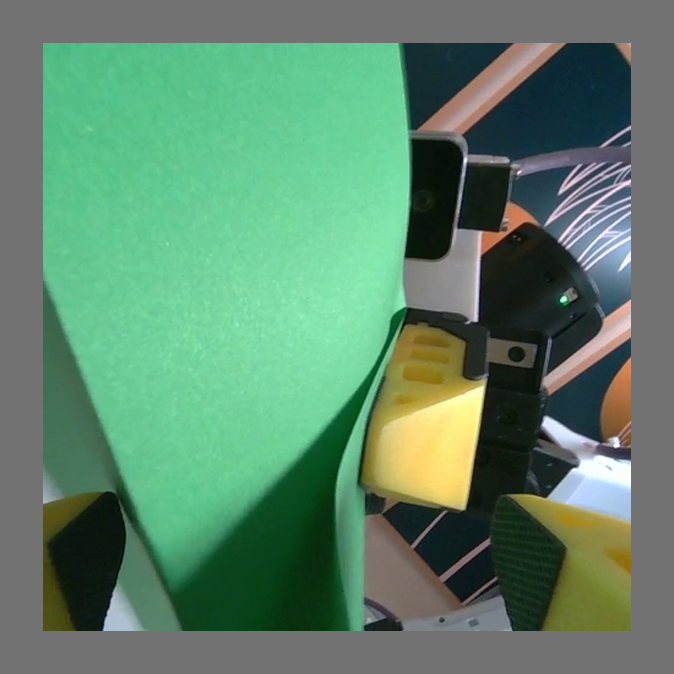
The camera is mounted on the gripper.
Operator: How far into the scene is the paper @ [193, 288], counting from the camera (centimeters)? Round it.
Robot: Somewhere near 7 cm.
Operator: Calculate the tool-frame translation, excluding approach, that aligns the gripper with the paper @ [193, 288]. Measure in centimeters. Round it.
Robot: About 2 cm to the left and 5 cm up.
